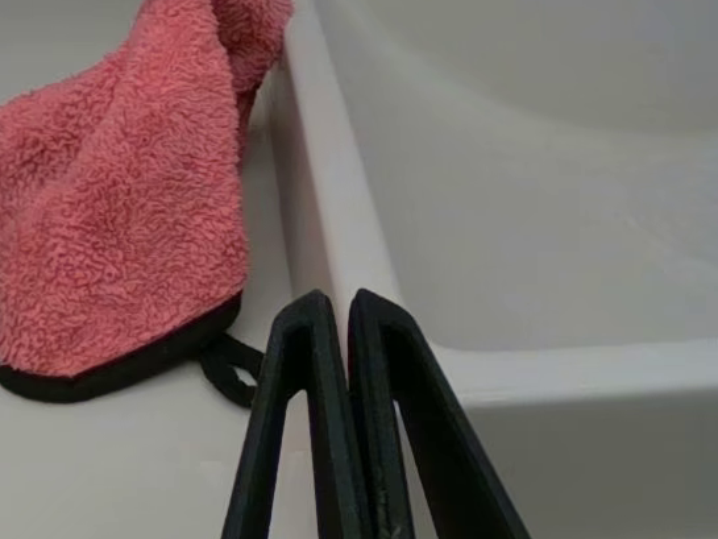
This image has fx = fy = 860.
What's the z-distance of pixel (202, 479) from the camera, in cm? 22.5 centimeters
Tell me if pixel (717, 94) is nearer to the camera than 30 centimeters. No
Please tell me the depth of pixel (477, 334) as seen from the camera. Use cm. 33.5 centimeters
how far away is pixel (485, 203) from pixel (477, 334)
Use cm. 11.2 centimeters
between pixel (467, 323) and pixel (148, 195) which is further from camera Pixel (467, 323)
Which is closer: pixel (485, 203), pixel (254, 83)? Pixel (254, 83)
